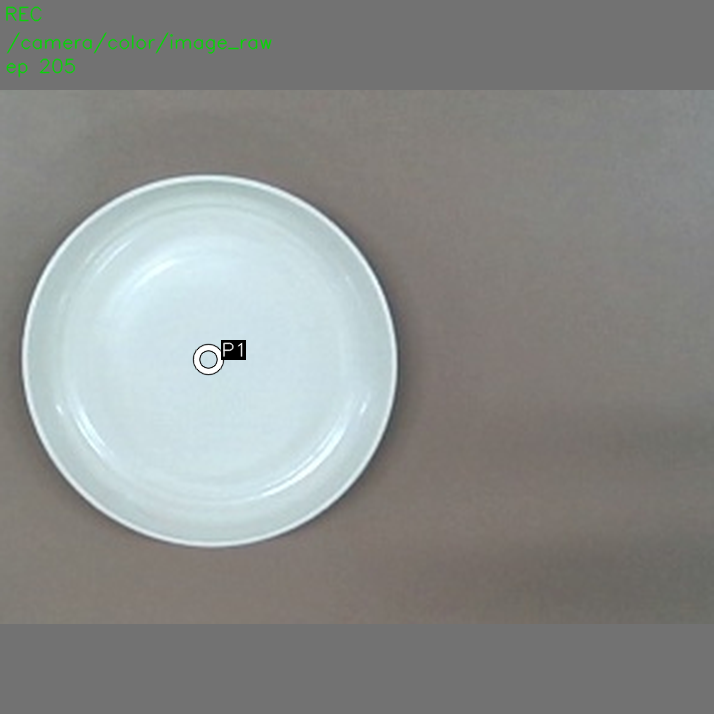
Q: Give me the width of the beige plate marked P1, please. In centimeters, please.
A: 19.9
